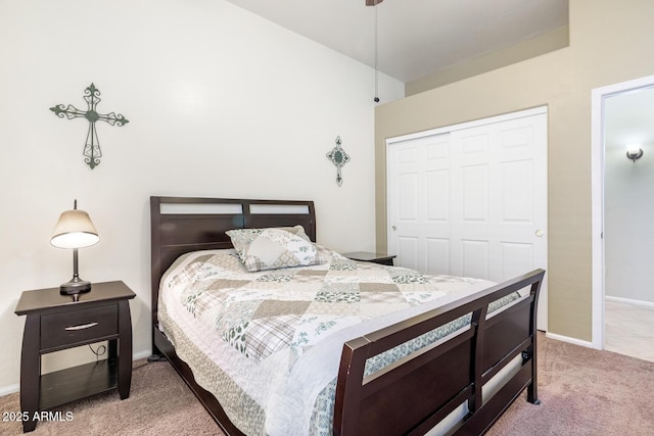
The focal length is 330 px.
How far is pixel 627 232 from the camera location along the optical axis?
3773 millimetres

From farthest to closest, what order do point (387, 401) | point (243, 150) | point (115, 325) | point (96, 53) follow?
point (243, 150) > point (96, 53) > point (115, 325) > point (387, 401)

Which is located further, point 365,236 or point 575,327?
point 365,236

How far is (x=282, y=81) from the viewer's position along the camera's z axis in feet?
10.9

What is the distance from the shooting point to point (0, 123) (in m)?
2.01

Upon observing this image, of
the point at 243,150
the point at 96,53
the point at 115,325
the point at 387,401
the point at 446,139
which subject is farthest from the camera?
the point at 446,139

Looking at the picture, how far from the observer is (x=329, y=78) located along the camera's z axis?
12.3 ft

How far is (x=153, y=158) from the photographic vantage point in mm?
2568

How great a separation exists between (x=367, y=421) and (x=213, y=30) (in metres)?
3.11

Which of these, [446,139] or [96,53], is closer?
[96,53]

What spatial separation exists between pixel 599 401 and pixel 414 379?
5.20ft

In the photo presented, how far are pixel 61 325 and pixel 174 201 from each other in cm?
109

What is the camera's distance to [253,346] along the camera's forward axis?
126 centimetres

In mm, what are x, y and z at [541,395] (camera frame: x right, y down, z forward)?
(1284, 1067, 1986)

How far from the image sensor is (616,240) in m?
3.85

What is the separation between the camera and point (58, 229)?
1.91 m

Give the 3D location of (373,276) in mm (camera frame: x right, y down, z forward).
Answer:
(300, 376, 2137)

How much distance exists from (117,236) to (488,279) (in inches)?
131

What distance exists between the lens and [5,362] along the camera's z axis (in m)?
2.04

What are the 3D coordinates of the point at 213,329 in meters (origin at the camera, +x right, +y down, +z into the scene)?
(-0.53, 0.52, 1.55)

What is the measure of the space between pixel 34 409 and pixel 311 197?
2.61 meters

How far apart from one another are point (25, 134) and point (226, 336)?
192 cm

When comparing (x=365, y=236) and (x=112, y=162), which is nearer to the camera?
(x=112, y=162)
